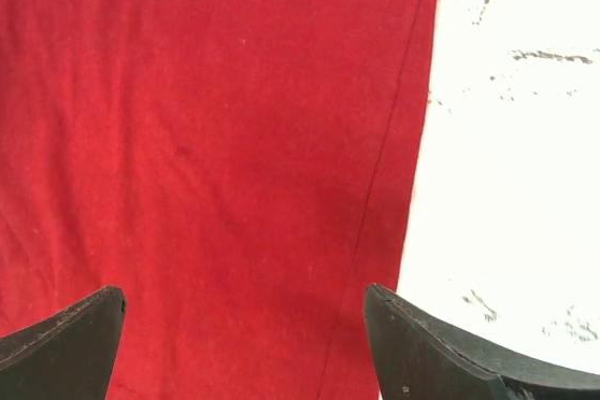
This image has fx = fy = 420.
The Euclidean distance from the gripper fingertips to the red cloth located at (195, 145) is 5.4 inches.
